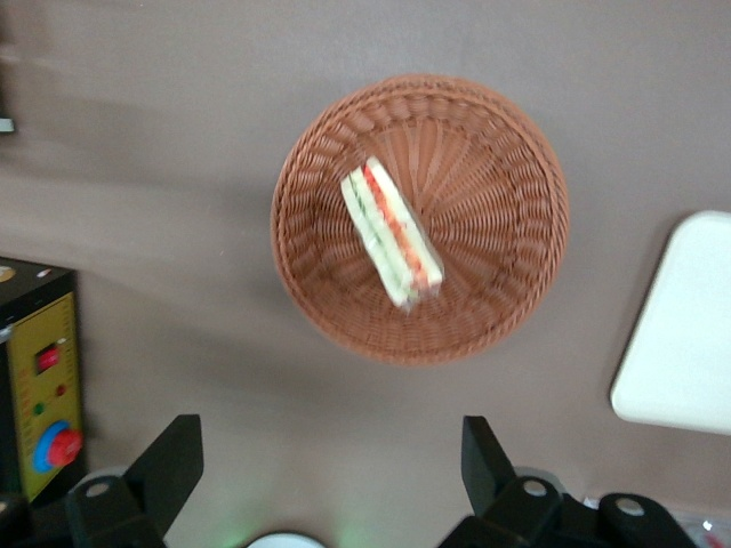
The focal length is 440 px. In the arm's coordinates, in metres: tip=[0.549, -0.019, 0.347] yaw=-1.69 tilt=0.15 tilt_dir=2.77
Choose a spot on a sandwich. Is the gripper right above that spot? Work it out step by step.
Sandwich: at (391, 232)
Where the gripper would land: (363, 251)
Offset right in the image: about 0.025 m
Offset up in the image: about 0.017 m
Image right, in the arm's axes = (cos(yaw), sin(yaw)) = (cos(-1.69), sin(-1.69)) = (-0.119, -0.993)
Image up, in the arm's axes = (-sin(yaw), cos(yaw)) = (0.993, -0.119)
Move = offset right * image right + offset up * image up = 0.025 * (-0.119, -0.993) + 0.017 * (0.993, -0.119) = (0.014, -0.027) m
Goal = tip + move = (0.549, -0.019) + (0.014, -0.027) = (0.563, -0.046) m
Length of the move = sqrt(0.014^2 + (-0.027)^2) = 0.030 m
Lined up (within 0.02 m)? 0.030 >= 0.02, so no
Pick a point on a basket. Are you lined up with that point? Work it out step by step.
Basket: at (503, 150)
Where the gripper would land: (363, 251)
Offset right in the image: about 0.137 m
Offset up in the image: about 0.086 m
Image right, in the arm's axes = (cos(yaw), sin(yaw)) = (cos(-1.69), sin(-1.69)) = (-0.119, -0.993)
Image up, in the arm's axes = (-sin(yaw), cos(yaw)) = (0.993, -0.119)
Move = offset right * image right + offset up * image up = 0.137 * (-0.119, -0.993) + 0.086 * (0.993, -0.119) = (0.069, -0.146) m
Goal = tip + move = (0.549, -0.019) + (0.069, -0.146) = (0.618, -0.165) m
Length of the move = sqrt(0.069^2 + (-0.146)^2) = 0.161 m
Lined up (within 0.02 m)? 0.161 >= 0.02, so no
